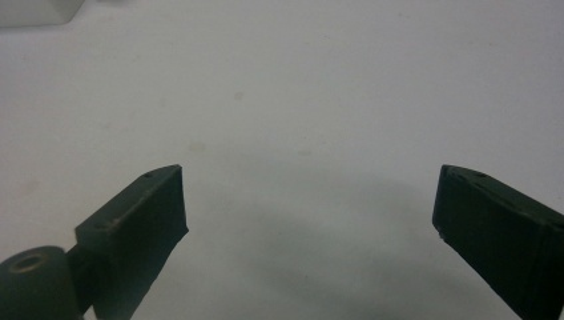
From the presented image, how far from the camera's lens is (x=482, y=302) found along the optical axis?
10.5 cm

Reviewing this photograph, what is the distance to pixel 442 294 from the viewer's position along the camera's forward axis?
0.354ft

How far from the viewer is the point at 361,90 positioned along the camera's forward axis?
173mm

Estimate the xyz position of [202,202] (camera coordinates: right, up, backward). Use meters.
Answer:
(-0.037, -0.020, -0.138)

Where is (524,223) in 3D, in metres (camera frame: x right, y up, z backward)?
(0.053, -0.014, -0.063)

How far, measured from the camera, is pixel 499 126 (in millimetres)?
150

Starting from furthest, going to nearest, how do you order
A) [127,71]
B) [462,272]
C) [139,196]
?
[127,71] → [462,272] → [139,196]

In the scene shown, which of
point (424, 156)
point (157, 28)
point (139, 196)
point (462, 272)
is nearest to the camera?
point (139, 196)

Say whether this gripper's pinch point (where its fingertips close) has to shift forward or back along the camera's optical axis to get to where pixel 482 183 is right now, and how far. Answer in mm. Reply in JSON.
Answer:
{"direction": "back", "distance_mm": 35}

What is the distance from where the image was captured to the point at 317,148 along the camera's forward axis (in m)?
0.150

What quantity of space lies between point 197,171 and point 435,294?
0.117m

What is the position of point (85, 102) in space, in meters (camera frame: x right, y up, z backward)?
(-0.126, 0.037, -0.185)

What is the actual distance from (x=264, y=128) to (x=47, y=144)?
12.6 cm

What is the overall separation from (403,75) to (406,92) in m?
0.015

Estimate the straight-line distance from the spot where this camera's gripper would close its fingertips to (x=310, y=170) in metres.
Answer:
0.032

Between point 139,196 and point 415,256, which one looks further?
point 415,256

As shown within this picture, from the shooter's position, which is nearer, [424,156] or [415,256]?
[415,256]

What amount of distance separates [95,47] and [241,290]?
217 mm

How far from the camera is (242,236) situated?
0.415ft

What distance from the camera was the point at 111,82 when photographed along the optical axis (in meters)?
0.195

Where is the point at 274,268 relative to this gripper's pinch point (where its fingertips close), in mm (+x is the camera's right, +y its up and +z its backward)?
(-12, -38, -5)

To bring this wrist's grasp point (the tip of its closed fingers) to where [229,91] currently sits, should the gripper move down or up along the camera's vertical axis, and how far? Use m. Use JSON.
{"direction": "up", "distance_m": 0.049}

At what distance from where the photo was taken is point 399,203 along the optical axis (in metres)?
0.130

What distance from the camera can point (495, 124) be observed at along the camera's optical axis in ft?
0.495

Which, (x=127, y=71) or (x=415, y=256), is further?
(x=127, y=71)

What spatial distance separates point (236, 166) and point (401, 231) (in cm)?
8.3

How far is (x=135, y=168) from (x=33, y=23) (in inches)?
7.40
